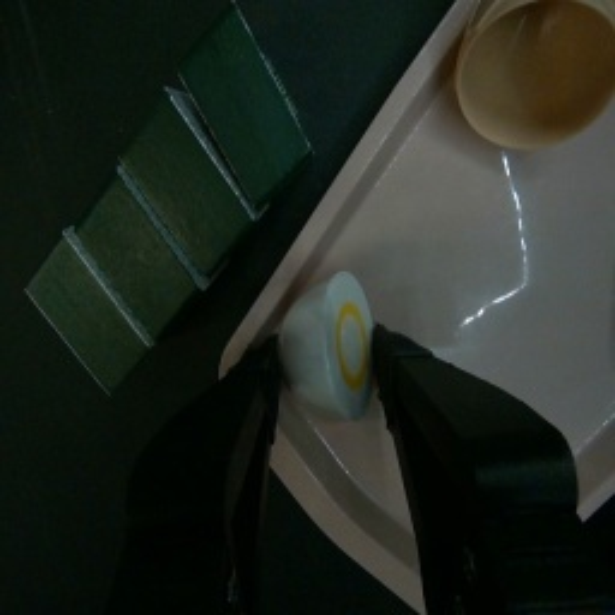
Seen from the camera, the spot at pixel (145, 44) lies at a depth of 14 cm.
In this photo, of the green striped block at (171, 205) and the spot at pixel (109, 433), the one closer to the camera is the green striped block at (171, 205).
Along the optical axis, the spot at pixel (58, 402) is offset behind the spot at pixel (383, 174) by 3 cm.
